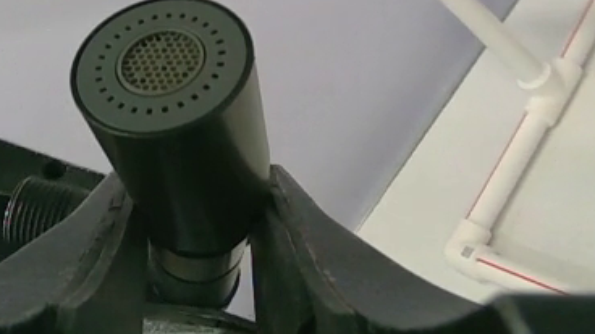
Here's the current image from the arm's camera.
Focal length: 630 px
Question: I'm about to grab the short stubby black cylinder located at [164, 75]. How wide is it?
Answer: Somewhere near 2.5 centimeters.

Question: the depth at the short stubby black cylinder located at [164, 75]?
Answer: I'd say 9.7 centimeters.

